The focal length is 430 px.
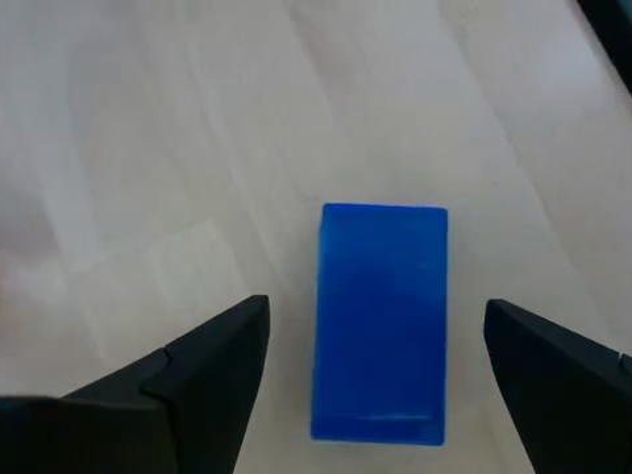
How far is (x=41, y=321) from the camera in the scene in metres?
0.129

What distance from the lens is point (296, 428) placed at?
0.124 meters

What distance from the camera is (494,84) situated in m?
0.141

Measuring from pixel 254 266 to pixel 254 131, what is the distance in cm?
4.4

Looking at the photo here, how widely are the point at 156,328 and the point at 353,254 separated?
0.064 meters

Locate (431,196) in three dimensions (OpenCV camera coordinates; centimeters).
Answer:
(3.7, -1.3, 13.5)

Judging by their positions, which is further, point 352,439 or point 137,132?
point 137,132

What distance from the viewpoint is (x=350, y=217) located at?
0.379 ft

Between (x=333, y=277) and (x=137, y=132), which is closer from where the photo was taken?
(x=333, y=277)

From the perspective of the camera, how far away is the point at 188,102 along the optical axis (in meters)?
0.140

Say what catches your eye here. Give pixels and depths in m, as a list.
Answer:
- blue block [383,323]: 0.111 m

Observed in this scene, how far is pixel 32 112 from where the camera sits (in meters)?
0.140

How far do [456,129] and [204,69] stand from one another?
85 millimetres

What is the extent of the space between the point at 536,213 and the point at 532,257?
0.047ft

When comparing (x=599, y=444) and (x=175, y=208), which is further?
(x=175, y=208)

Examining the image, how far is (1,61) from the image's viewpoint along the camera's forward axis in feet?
0.468

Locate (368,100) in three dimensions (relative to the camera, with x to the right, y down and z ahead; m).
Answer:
(0.017, -0.045, 0.140)

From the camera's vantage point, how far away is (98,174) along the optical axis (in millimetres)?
136
